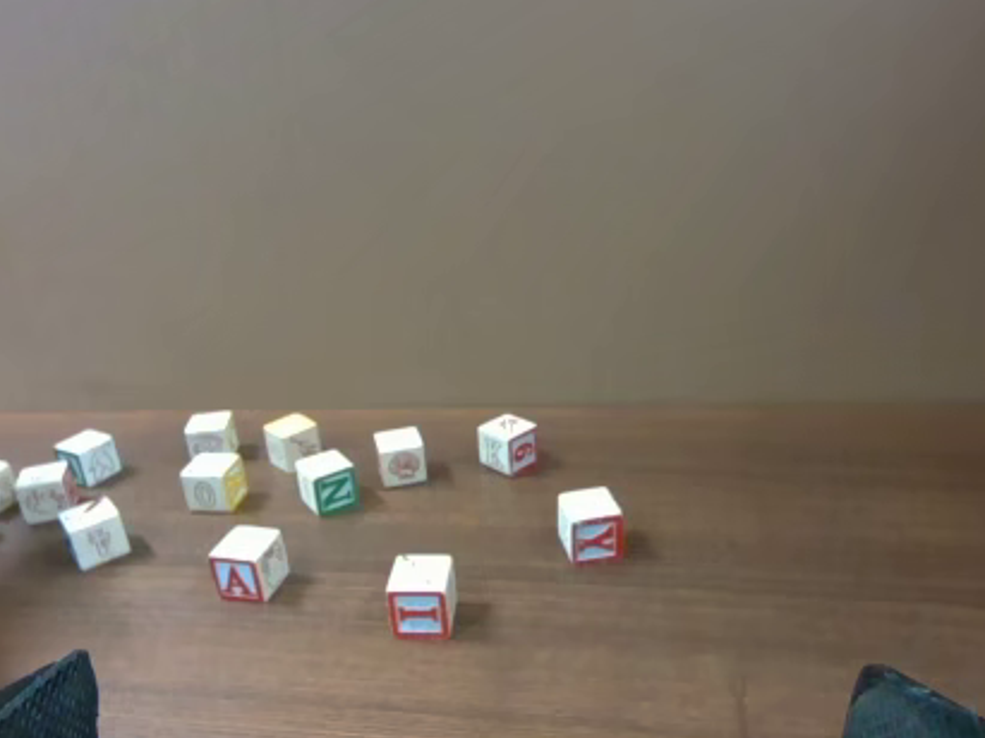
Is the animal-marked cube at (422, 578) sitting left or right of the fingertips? left
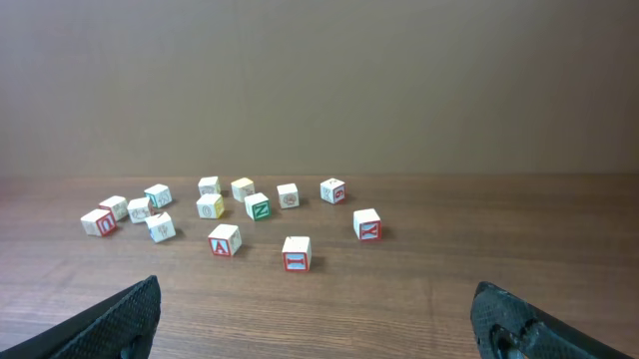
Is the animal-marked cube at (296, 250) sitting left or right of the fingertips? left
